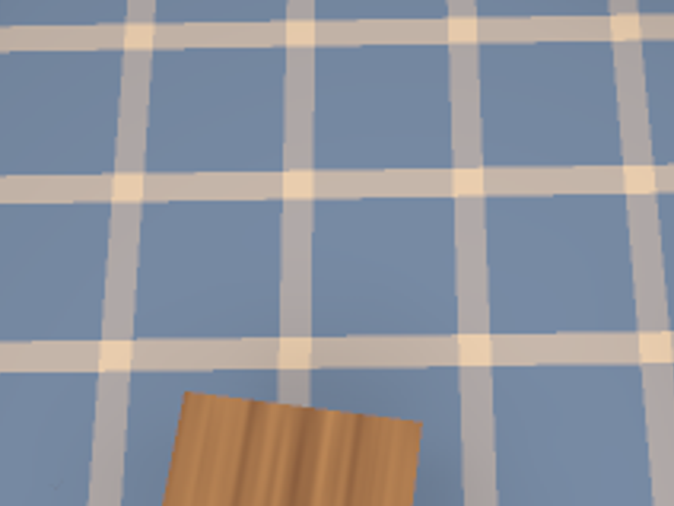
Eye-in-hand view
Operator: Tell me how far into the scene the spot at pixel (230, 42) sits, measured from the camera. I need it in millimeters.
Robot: 207
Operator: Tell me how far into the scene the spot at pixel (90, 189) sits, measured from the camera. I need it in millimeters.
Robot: 198
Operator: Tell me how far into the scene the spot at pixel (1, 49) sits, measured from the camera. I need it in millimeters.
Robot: 210
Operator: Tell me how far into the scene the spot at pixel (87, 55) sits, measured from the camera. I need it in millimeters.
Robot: 208
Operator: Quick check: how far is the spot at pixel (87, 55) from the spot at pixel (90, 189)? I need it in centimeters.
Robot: 3.2
